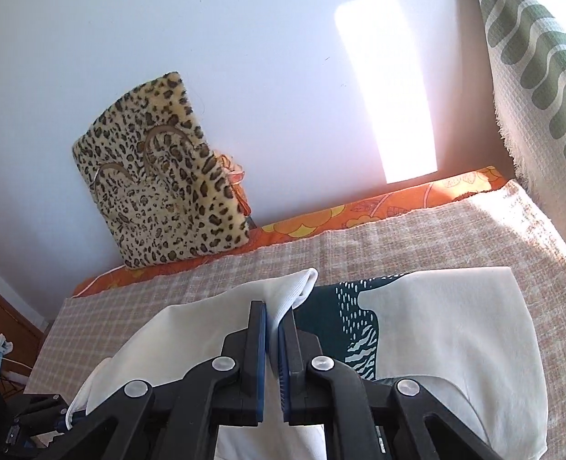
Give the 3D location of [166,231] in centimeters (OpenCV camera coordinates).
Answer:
(-24.3, 0.2, 55.4)

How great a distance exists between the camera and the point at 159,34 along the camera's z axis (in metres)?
0.387

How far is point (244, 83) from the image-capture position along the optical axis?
0.452m

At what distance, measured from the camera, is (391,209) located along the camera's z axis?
438 mm

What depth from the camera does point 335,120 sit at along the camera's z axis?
0.488 meters

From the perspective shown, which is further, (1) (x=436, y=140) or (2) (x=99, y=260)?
(2) (x=99, y=260)

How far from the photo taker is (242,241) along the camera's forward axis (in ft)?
1.684

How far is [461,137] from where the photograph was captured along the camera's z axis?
46.7cm

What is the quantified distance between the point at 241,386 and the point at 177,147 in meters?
0.460

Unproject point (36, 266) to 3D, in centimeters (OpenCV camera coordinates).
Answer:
(-117.3, 17.1, 94.6)

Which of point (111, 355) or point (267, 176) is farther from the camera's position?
point (267, 176)

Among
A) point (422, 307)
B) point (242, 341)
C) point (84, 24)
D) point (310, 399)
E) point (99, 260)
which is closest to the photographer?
point (310, 399)

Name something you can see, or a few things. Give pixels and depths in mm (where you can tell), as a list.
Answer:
- checked bed cover [376,251]: 377 mm
- folded clothes [445,342]: 187 mm
- green striped pillow [545,69]
- leopard cushion [160,187]: 523 mm

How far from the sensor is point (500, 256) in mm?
280

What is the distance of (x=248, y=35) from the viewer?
0.394 metres

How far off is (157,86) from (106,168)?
23.5cm

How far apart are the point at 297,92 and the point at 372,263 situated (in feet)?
1.047

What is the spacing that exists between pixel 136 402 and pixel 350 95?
1.691ft
